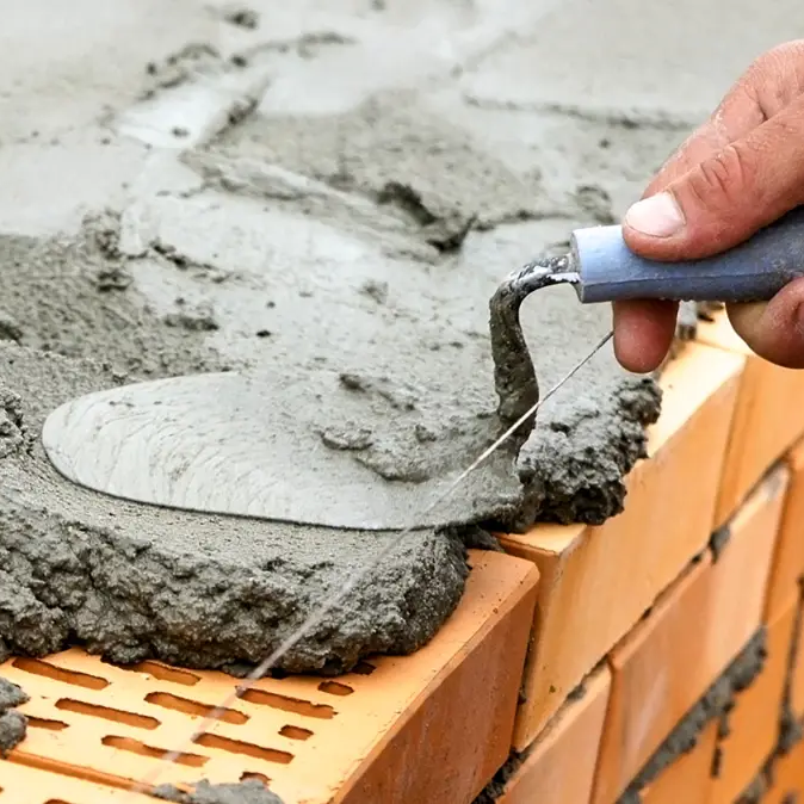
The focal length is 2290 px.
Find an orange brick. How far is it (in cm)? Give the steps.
Pixel: (629, 539)
Edge pixels: (518, 746), (737, 357)
Apparent size = √((737 - 518)² + (746 - 357)²) = 446 px
Actual size ≈ 14.6 cm
Depth = focal length × actual size / apparent size = 2290 × 14.6 / 446 = 75.0 cm
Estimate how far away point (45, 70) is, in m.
0.94
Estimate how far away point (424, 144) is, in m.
0.92
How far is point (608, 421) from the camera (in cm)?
70.5
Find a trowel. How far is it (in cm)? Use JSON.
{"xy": [292, 409], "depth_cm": 69.1}
